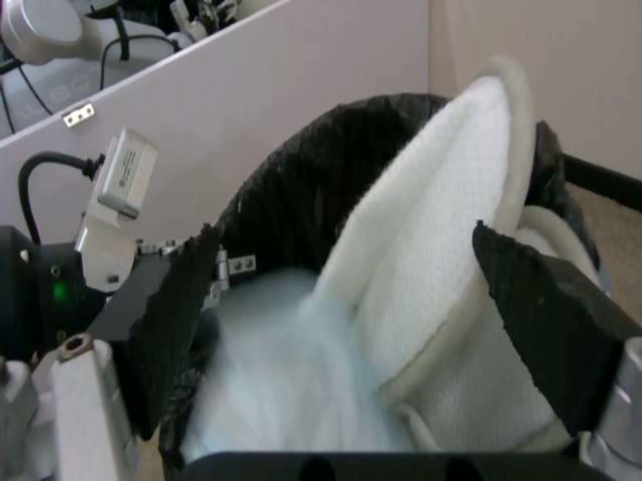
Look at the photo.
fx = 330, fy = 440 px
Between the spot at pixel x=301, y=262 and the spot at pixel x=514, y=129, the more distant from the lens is the spot at pixel x=301, y=262.
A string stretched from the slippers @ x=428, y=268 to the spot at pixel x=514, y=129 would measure 6 cm.
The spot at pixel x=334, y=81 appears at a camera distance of 77 cm.
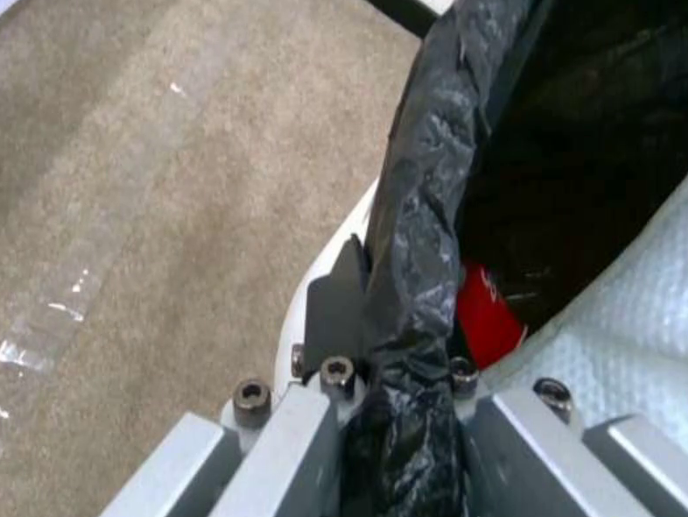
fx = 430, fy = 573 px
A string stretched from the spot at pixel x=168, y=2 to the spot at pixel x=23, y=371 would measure 46 cm.
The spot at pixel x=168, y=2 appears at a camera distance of 66 cm.
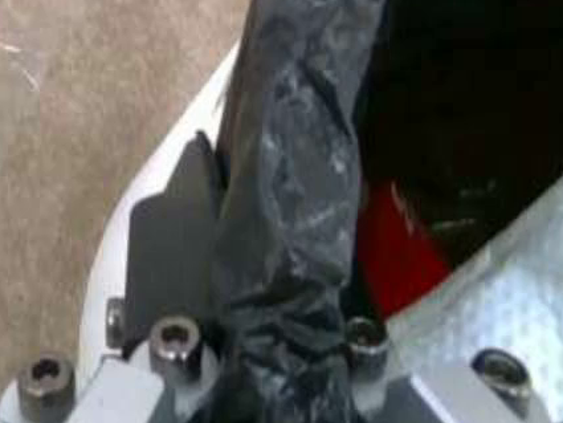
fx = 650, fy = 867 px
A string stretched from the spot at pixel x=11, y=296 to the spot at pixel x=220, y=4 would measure 31 cm.
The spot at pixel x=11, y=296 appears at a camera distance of 45 cm.
